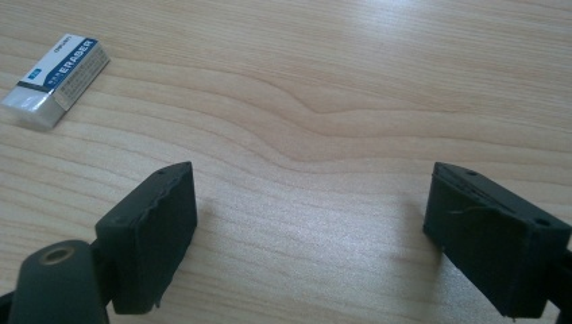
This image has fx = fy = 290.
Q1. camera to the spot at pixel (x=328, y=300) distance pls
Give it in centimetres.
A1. Close to 9.1 centimetres.

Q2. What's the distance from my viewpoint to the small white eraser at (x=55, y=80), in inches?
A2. Roughly 4.7 inches from the viewpoint.

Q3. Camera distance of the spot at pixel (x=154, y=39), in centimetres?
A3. I'd say 14.7 centimetres.

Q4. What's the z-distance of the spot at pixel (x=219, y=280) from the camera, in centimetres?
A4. Looks like 9.4 centimetres.

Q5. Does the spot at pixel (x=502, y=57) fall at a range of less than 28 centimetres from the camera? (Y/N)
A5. Y

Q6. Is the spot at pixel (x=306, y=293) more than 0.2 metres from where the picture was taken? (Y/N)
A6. N

